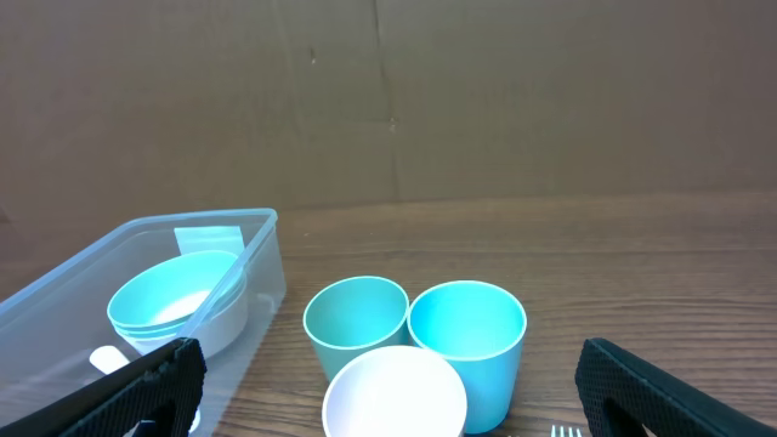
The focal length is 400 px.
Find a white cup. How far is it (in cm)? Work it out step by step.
Pixel: (395, 392)
Edge pixels: (327, 391), (464, 391)
Apparent size = 464 - 327 = 137 px
True size ≈ 7.4 cm
Depth = focal length · true size / apparent size = 400 · 7.4 / 137 = 21.6 cm
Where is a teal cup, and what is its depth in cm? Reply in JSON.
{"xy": [468, 315], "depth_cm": 29.5}
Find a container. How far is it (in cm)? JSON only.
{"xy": [55, 323], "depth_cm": 34.7}
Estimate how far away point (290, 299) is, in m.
0.444
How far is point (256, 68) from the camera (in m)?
0.576
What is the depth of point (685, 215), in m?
0.496
